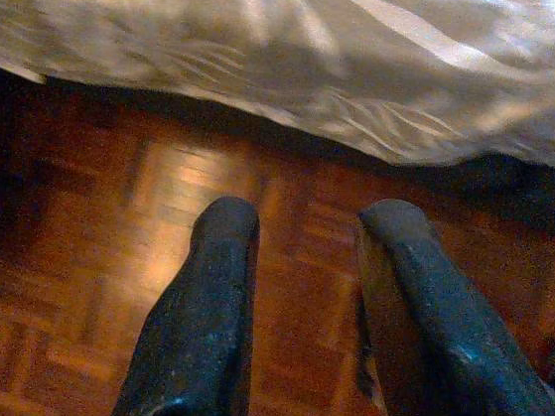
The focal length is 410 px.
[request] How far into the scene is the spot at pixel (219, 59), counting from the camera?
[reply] Roughly 28.3 centimetres from the viewpoint.
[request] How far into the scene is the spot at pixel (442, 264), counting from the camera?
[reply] Roughly 6.9 centimetres from the viewpoint.
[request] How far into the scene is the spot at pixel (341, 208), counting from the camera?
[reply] Roughly 73.8 centimetres from the viewpoint.
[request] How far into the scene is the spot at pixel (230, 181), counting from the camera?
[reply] Roughly 76.1 centimetres from the viewpoint.
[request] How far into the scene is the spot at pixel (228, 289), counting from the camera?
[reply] Roughly 6.5 centimetres from the viewpoint.
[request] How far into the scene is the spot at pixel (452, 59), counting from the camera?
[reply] Roughly 23.4 centimetres from the viewpoint.
